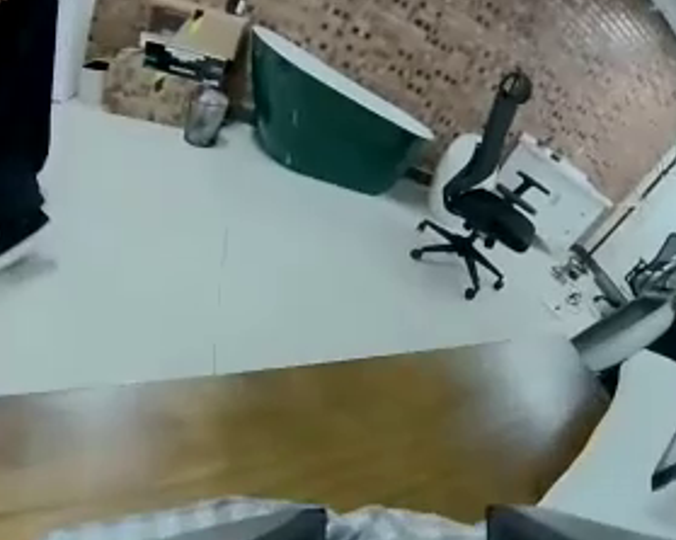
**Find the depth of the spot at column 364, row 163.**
92.5 inches, roughly.

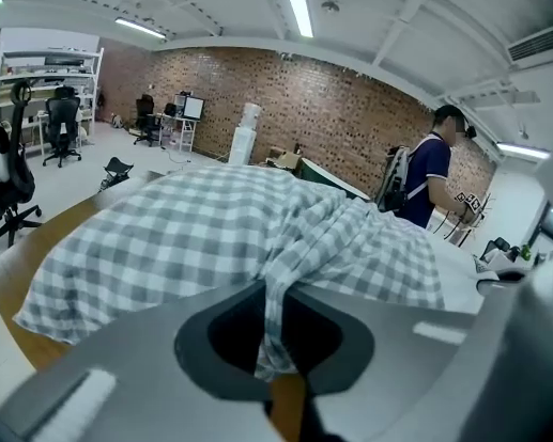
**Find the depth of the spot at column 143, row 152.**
93.9 inches, roughly.

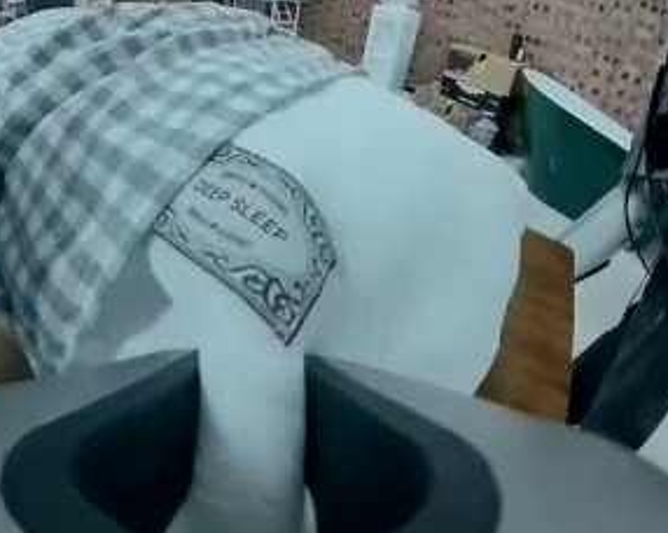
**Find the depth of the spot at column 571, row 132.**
72.5 inches, roughly.

